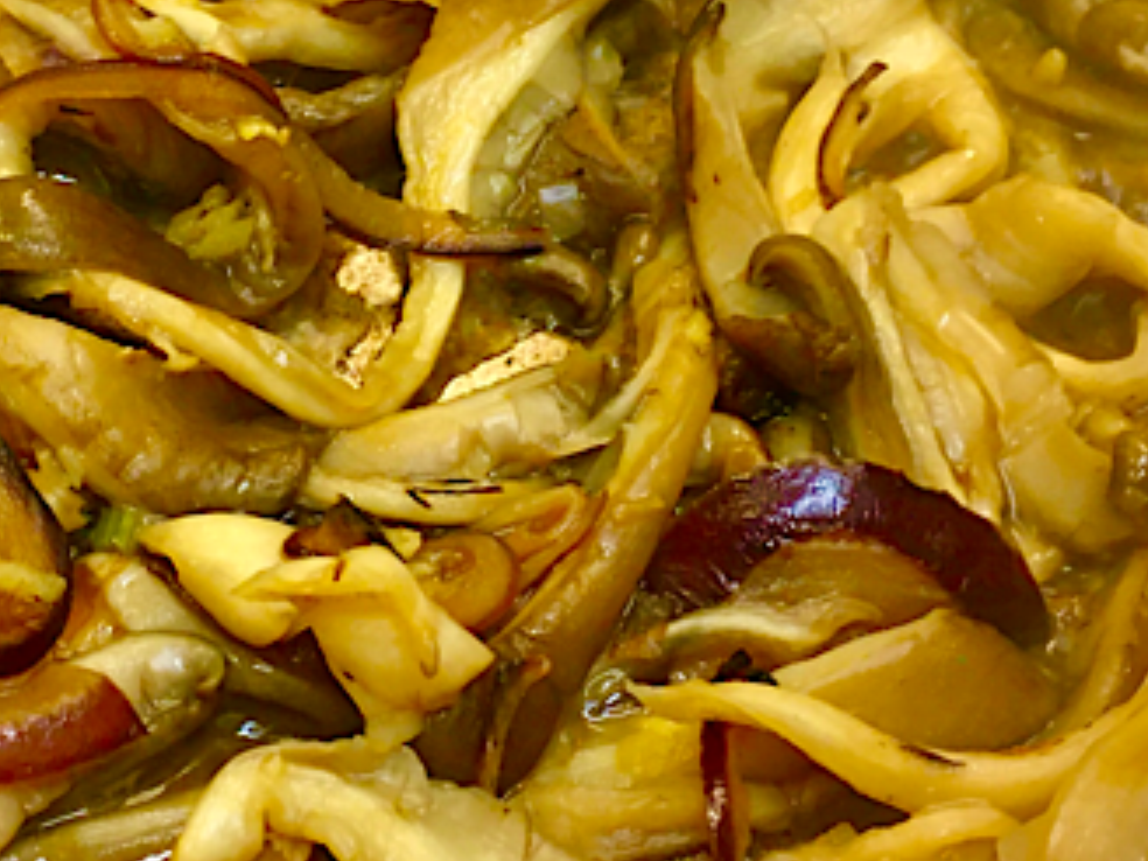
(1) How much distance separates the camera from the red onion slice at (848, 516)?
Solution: 0.298 meters
